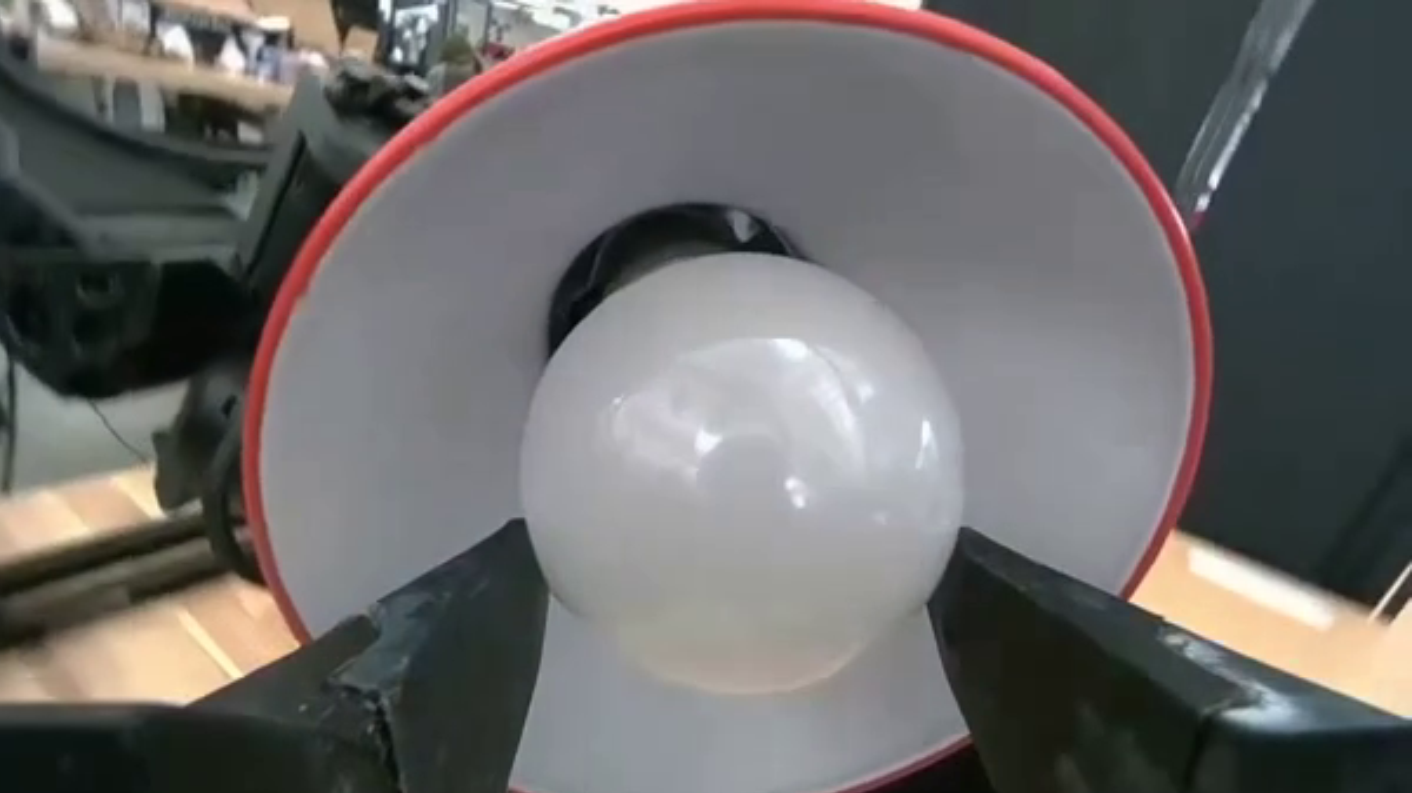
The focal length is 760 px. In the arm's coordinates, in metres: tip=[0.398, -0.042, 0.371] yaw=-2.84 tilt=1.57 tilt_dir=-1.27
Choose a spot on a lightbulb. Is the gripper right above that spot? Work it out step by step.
Lightbulb: pixel (735, 474)
Where the gripper would land: (741, 557)
Offset right in the image: about -0.008 m
Offset up in the image: about -0.018 m (as if seen from straight overhead; perspective puts the point's pixel above the landing spot)
Image right, in the arm's axes = (cos(yaw), sin(yaw)) = (cos(-2.84), sin(-2.84)) = (-0.955, -0.297)
Image up, in the arm's axes = (-sin(yaw), cos(yaw)) = (0.297, -0.955)
Move = offset right * image right + offset up * image up = -0.008 * (-0.955, -0.297) + (-0.018) * (0.297, -0.955) = (0.002, 0.020) m
Target = tip + move = (0.398, -0.042) + (0.002, 0.020) = (0.400, -0.022) m
Length of the move = sqrt(0.002^2 + 0.020^2) = 0.02010 m
Lined up (within 0.02 m)? 0.02010 >= 0.02, so no
